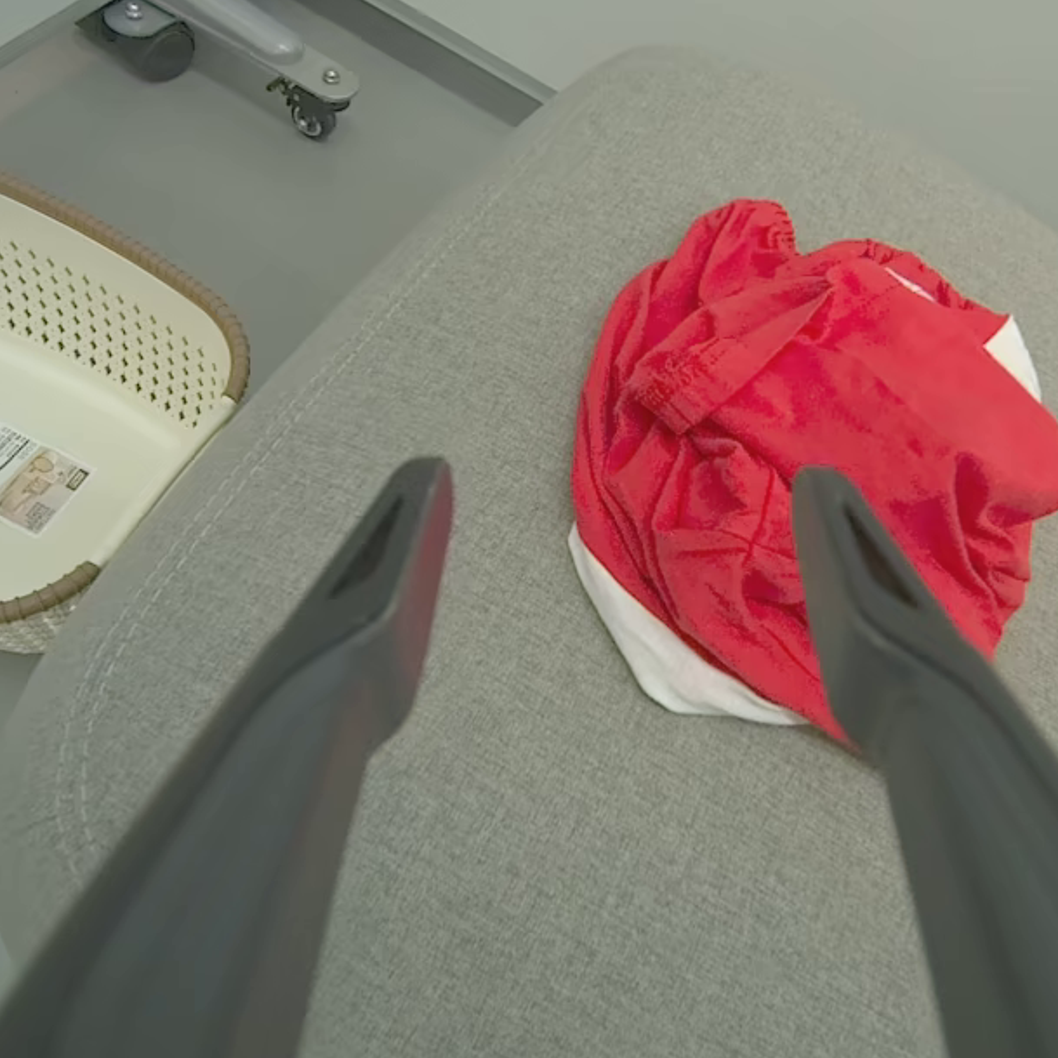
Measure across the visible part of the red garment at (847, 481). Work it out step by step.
True size ≈ 17.4 cm
Edge pixels: (608, 319), (1020, 599)
Apparent size = sqrt((1020 - 608)^2 + (599 - 319)^2) = 498 px
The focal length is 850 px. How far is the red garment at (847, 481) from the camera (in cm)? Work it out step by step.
Depth = focal length * true size / apparent size = 850 * 17.4 / 498 = 29.7 cm
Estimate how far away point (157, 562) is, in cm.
26.2
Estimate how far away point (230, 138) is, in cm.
76.2
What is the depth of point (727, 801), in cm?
25.1
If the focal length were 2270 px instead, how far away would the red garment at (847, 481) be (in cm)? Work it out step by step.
Depth = focal length * true size / apparent size = 2270 * 17.4 / 498 = 79.3 cm
